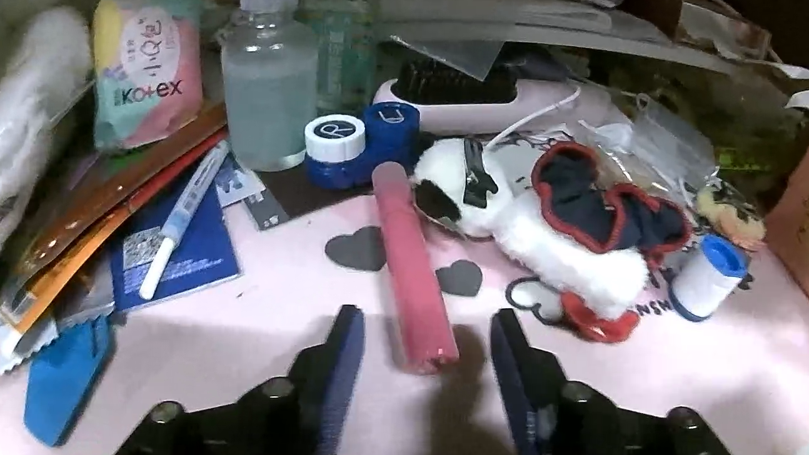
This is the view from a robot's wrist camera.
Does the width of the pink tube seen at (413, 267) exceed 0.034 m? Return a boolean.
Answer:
False
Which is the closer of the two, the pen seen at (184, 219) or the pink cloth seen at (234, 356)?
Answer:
pink cloth
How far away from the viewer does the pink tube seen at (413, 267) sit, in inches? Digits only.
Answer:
5.4
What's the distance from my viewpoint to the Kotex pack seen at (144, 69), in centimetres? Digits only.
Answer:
15.8
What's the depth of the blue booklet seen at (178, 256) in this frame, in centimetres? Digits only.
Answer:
13.7
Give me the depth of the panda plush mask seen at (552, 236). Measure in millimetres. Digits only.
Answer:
142
